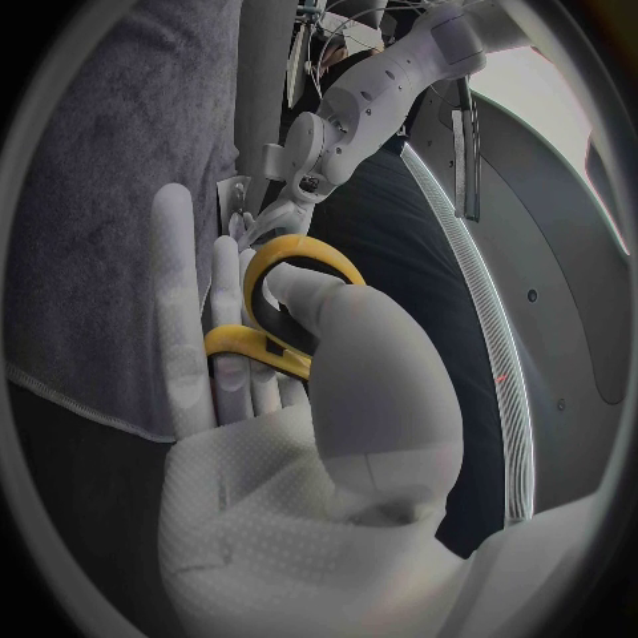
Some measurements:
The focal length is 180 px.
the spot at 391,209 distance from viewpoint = 131.1cm.
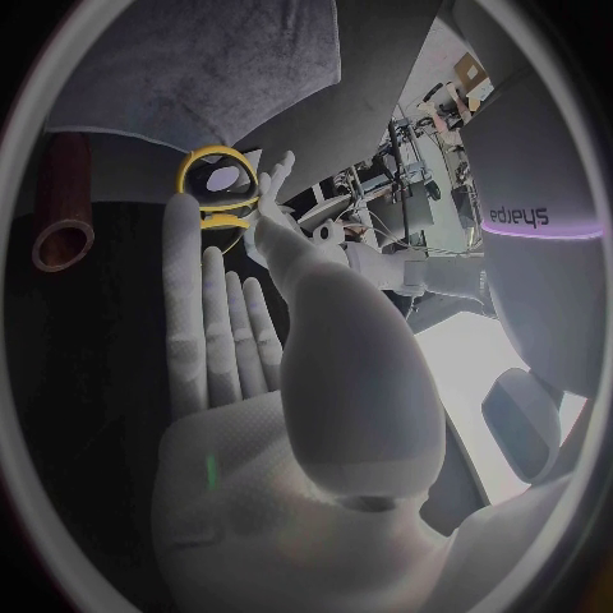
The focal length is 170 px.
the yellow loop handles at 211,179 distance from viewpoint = 32.2cm.
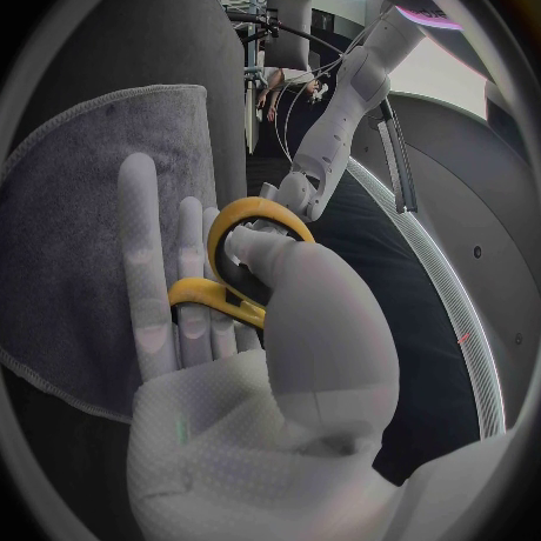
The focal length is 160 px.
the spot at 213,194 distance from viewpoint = 27.4cm.
